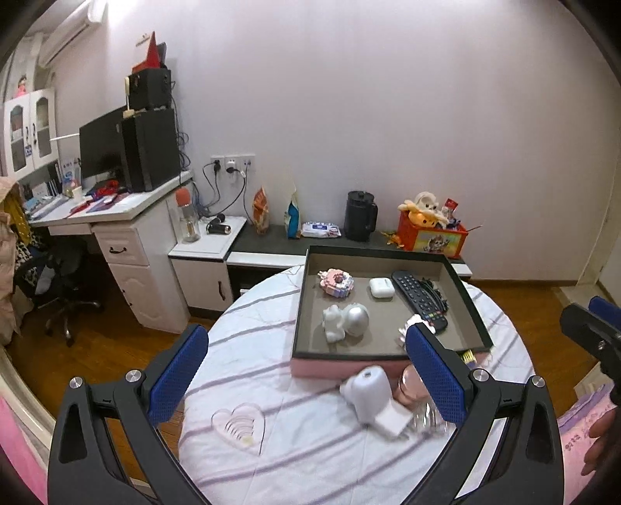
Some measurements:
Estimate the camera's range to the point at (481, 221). About 119.4 centimetres from the camera.
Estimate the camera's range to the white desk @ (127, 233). About 76.6 centimetres from the camera.
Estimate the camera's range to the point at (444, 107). About 88.6 centimetres from the camera.
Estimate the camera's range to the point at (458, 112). About 88.5 centimetres from the camera.
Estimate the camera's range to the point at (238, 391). About 25.7 centimetres from the camera.
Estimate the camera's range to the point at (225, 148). About 110.5 centimetres from the camera.
